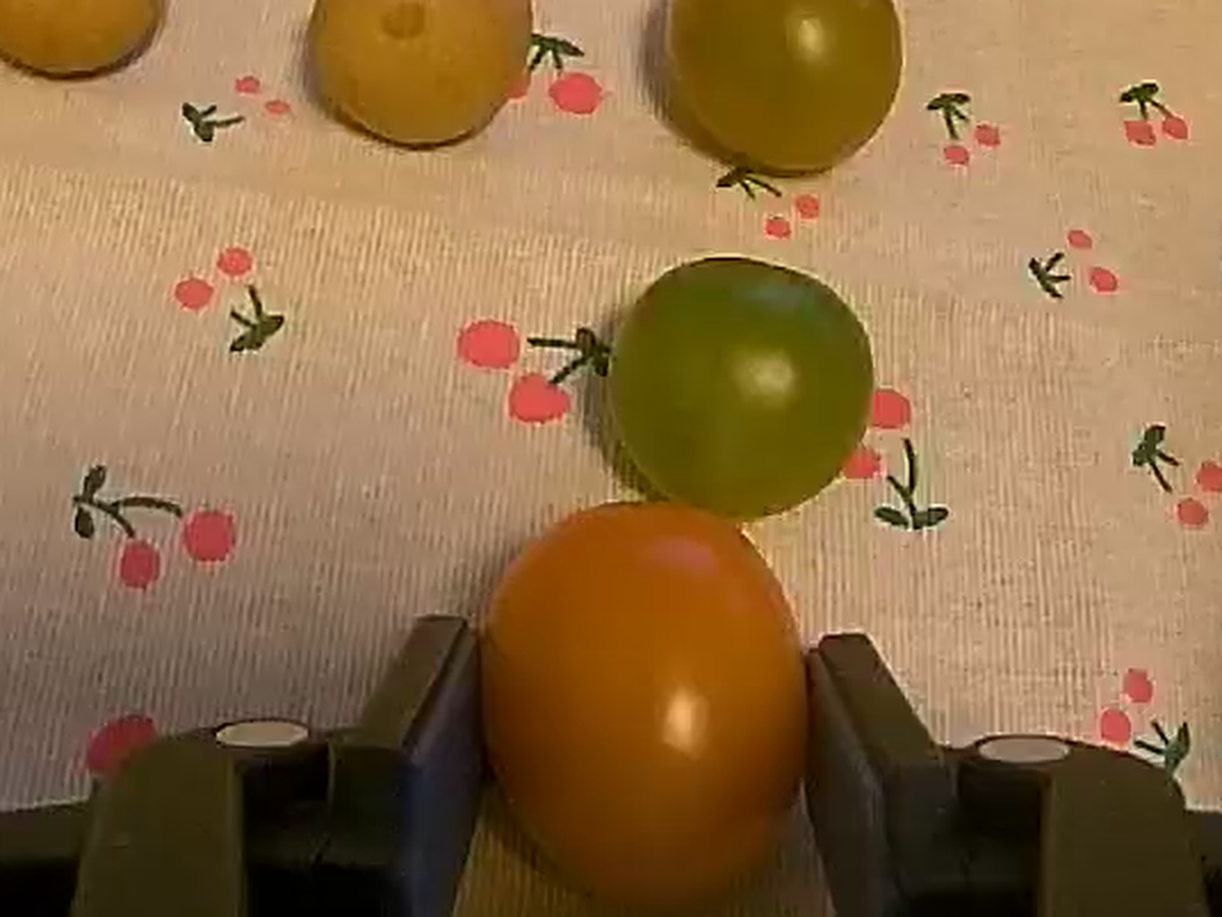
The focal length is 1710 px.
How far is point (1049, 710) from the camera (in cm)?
17.5
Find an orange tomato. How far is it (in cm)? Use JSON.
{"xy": [648, 703], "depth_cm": 13.6}
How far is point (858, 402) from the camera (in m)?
0.177
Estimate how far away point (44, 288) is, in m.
0.183
